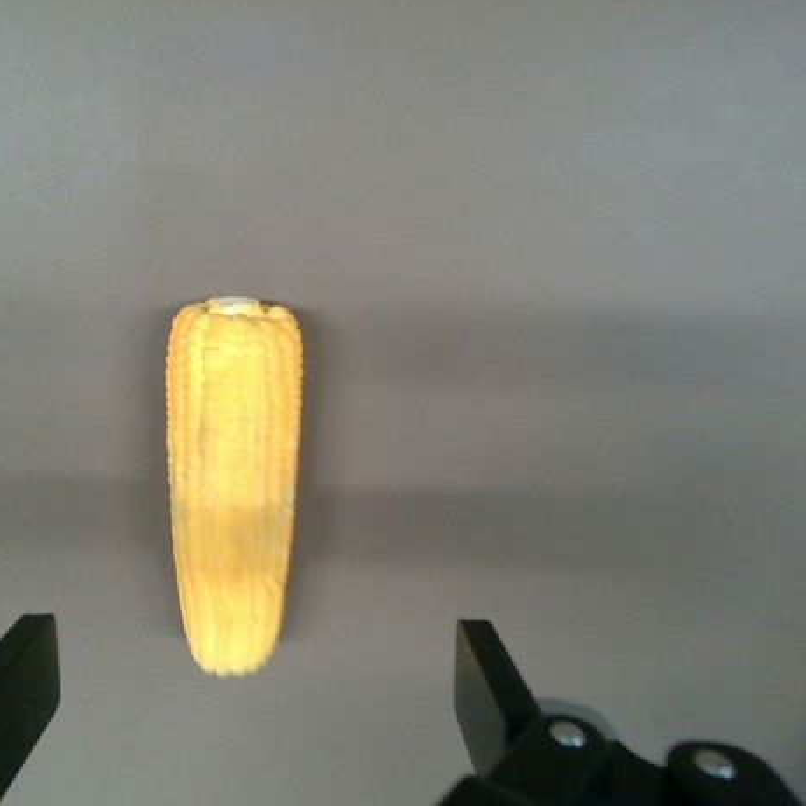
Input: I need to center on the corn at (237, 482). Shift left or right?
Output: Left.
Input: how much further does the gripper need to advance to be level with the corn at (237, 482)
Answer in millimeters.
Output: 88 mm.
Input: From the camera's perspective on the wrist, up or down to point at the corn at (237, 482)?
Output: Up.
